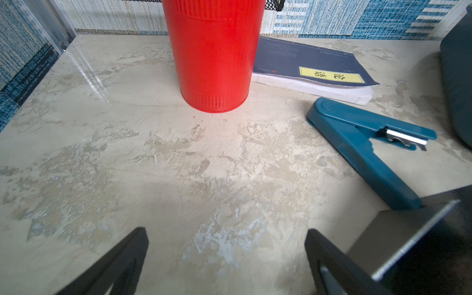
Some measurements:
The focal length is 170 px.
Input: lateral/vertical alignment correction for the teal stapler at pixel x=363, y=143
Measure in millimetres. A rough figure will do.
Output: 152 millimeters right and 4 millimeters up, then it's aligned.
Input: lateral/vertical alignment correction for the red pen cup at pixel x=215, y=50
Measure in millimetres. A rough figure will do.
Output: 13 millimeters left and 91 millimeters up, then it's aligned.
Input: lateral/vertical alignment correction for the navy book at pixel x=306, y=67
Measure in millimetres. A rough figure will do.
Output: 124 millimeters right and 71 millimeters up, then it's aligned.
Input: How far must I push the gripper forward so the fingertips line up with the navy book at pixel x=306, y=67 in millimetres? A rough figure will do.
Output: Estimated 221 millimeters.
